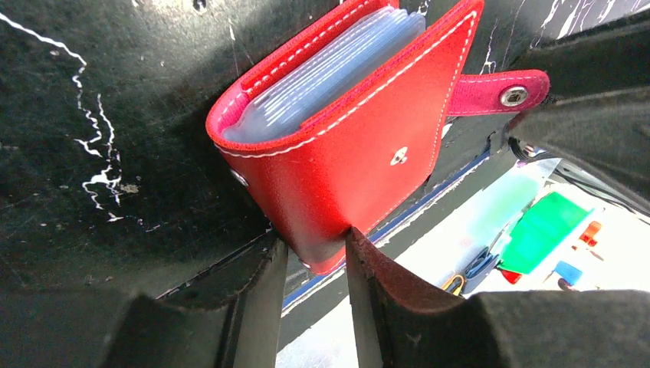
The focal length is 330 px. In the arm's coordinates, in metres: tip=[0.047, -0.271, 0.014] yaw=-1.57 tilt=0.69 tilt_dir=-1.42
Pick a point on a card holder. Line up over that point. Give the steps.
Card holder: pixel (360, 161)
Spot straight below the gripper: (313, 226)
Error right in the picture ~ 0.001 m
Error up in the picture ~ 0.053 m
Picture right, in the arm's axes = (cos(yaw), sin(yaw)) = (cos(-1.57), sin(-1.57)) = (0.001, -1.000)
Picture up, in the arm's axes = (-sin(yaw), cos(yaw)) = (1.000, 0.001)
Move = error right * picture right + error up * picture up = 0.001 * (0.001, -1.000) + 0.053 * (1.000, 0.001) = (0.053, -0.001) m
Goal = tip + move = (0.047, -0.271) + (0.053, -0.001) = (0.100, -0.272) m
Distance to move = sqrt(0.053**2 + (-0.001)**2) = 0.053 m
Already lined up (within 0.02 m)? 0.053 >= 0.02, so no
